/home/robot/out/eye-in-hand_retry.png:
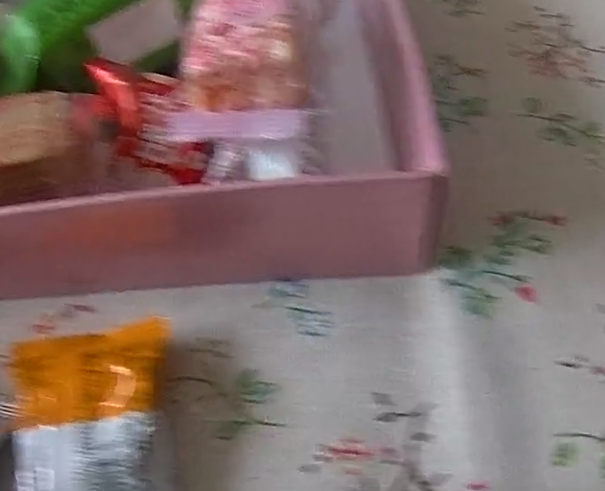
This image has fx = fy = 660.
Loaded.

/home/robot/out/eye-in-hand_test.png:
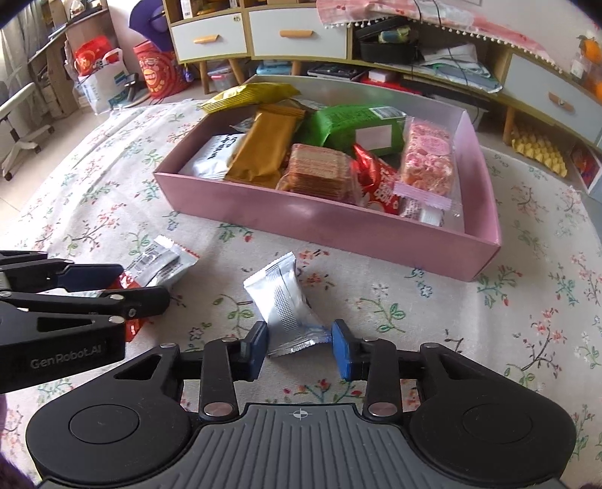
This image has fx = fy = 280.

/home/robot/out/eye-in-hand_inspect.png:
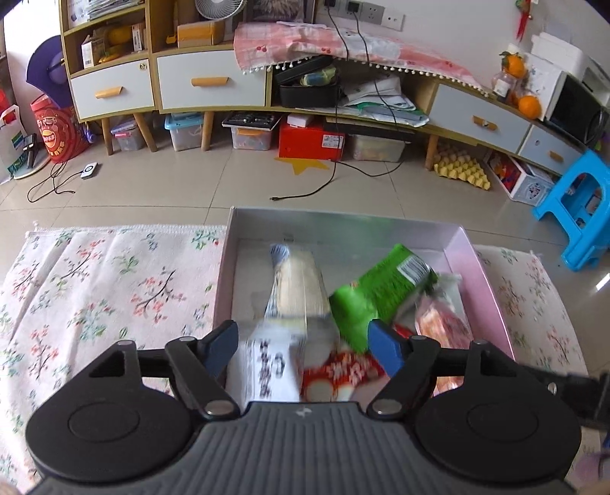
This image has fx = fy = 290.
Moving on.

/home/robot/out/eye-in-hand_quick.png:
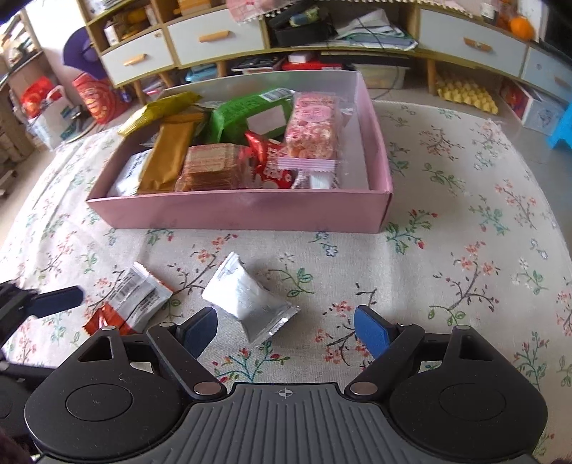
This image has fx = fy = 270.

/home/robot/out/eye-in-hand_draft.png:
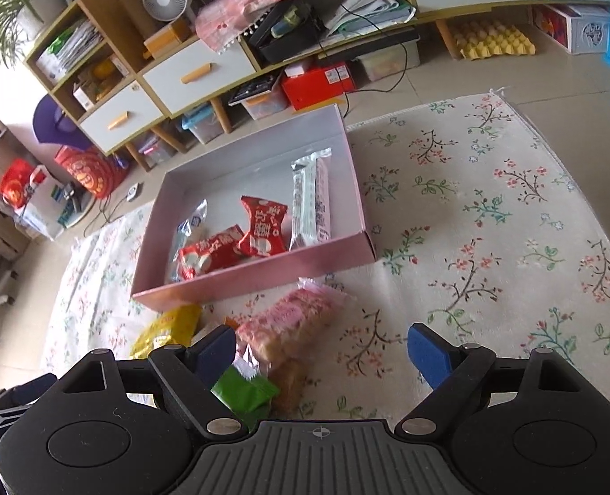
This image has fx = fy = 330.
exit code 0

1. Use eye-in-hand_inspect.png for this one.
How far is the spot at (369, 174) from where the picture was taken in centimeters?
93.6
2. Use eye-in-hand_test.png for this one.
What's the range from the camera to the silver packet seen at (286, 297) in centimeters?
13.9
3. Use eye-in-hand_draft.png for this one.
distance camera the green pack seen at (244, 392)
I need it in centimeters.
20.0
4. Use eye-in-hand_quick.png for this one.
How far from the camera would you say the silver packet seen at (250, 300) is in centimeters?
15.4
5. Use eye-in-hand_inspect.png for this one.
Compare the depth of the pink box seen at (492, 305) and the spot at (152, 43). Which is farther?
spot at (152, 43)
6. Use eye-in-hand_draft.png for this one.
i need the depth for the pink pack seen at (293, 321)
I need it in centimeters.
23.2
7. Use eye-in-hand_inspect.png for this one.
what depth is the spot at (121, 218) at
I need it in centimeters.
71.9
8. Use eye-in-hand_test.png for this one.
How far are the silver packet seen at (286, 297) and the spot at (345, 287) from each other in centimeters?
5.3
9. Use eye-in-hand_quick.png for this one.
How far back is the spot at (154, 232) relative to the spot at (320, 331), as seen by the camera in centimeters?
5.5
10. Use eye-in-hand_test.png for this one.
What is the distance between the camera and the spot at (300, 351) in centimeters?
14.9
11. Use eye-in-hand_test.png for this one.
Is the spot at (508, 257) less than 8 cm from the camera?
no
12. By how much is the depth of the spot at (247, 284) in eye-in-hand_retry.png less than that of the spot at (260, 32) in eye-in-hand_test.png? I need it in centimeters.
55.3
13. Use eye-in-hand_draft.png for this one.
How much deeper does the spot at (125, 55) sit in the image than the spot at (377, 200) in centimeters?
55.5
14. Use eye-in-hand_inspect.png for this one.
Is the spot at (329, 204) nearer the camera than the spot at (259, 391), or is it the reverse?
spot at (259, 391)
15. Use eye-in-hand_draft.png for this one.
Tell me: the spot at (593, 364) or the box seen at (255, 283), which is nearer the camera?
spot at (593, 364)
